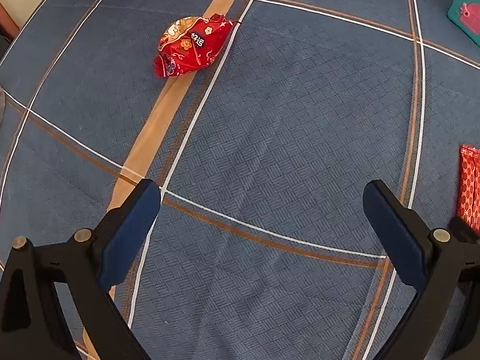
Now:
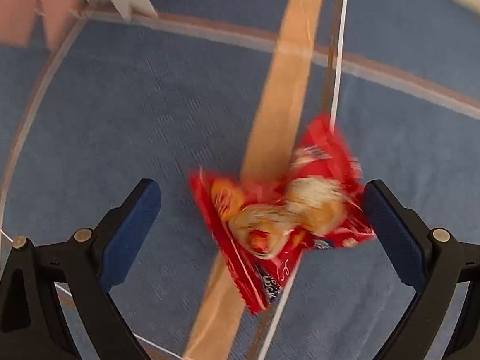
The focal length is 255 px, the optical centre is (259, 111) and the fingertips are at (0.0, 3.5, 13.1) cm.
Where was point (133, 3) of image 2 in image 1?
out of view
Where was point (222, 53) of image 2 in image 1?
out of view
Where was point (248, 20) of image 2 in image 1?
out of view
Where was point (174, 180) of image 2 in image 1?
[149, 56]
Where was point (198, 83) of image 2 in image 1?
[171, 11]
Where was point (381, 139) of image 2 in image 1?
[271, 32]
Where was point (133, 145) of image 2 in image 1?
[131, 43]
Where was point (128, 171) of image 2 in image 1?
[125, 55]
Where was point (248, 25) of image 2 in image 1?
out of view
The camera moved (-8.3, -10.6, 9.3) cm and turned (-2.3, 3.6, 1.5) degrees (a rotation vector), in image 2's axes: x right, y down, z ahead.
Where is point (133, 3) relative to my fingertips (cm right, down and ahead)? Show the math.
Match in image 1: out of view, so can't triangulate
Depth by eye ≈ 16.1 cm
Right of the camera ≈ -9.4 cm
Down from the camera ≈ -8.0 cm
Offset = (right, down, depth) - fingertips = (-9.4, -8.0, 16.1) - (0.0, 3.5, 13.1) = (-9.4, -11.5, 3.0) cm
Would closing now pinch that exact spot? no
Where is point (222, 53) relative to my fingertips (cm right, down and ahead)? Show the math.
Match in image 1: out of view, so can't triangulate
Depth by eye ≈ 17.5 cm
Right of the camera = (x - centre x) × depth / focal length = (222 - 259) × 17.5 / 255 = -2.5 cm
Down from the camera = (y - centre y) × depth / focal length = (53 - 111) × 17.5 / 255 = -4.0 cm
Offset = (right, down, depth) - fingertips = (-2.5, -4.0, 17.5) - (0.0, 3.5, 13.1) = (-2.5, -7.5, 4.4) cm
Would closing now pinch that exact spot? no
